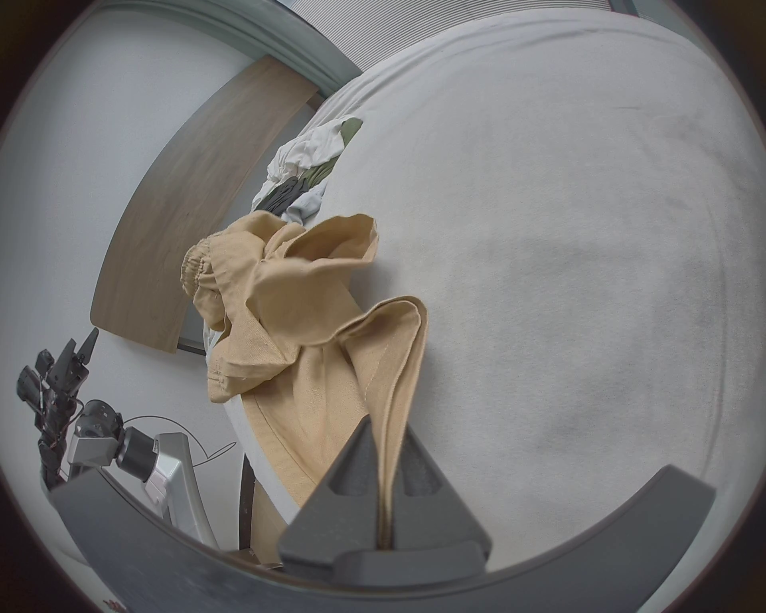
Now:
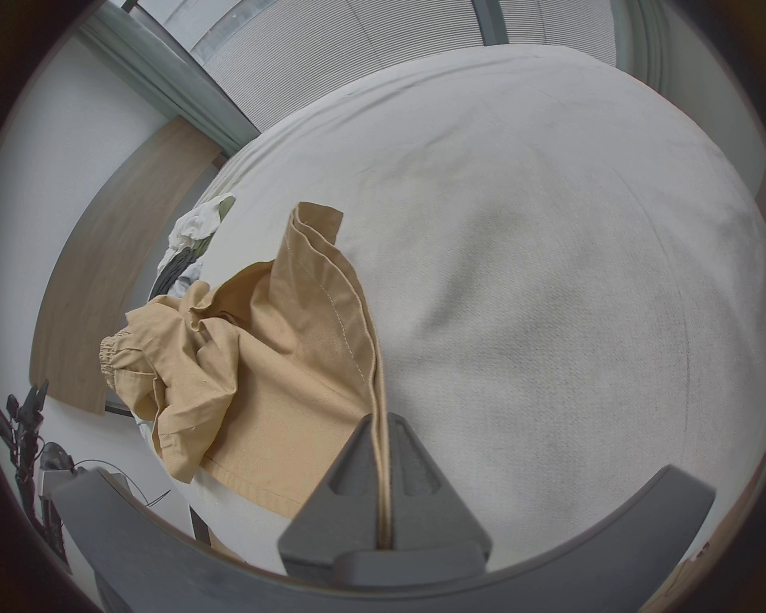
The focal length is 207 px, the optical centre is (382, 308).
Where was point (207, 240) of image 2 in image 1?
[325, 166]
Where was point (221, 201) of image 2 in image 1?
[343, 122]
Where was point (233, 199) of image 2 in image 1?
[360, 121]
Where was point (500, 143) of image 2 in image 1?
out of view
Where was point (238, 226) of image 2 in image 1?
[385, 144]
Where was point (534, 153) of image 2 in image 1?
out of view
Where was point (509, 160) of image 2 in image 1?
out of view
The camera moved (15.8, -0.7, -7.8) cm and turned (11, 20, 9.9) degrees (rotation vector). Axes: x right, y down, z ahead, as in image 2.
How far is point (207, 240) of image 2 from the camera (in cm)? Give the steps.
Match in image 1: (325, 166)
Lens distortion: too large to triangulate
Depth by eye ≈ 38.7 cm
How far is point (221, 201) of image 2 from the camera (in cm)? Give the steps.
Match in image 1: (343, 122)
Lens distortion: too large to triangulate
Depth by eye ≈ 39.9 cm
